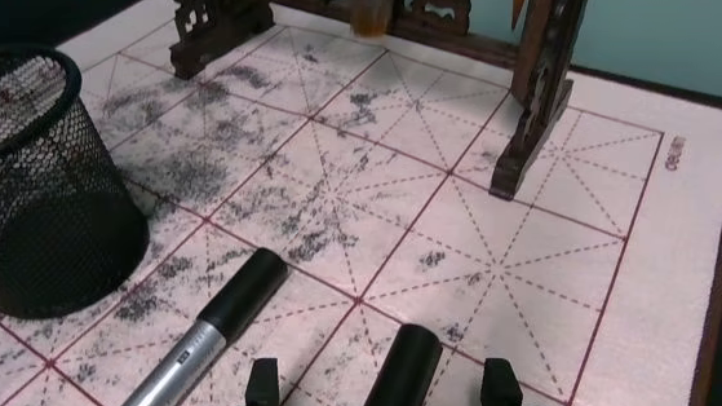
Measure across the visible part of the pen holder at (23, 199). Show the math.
Actual span ≈ 12.5 cm
Opposite edges: (48, 48), (48, 317)
Span in pixels = 317 − 48 = 269 px
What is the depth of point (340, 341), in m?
0.23
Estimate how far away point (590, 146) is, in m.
0.31
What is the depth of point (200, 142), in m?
0.33
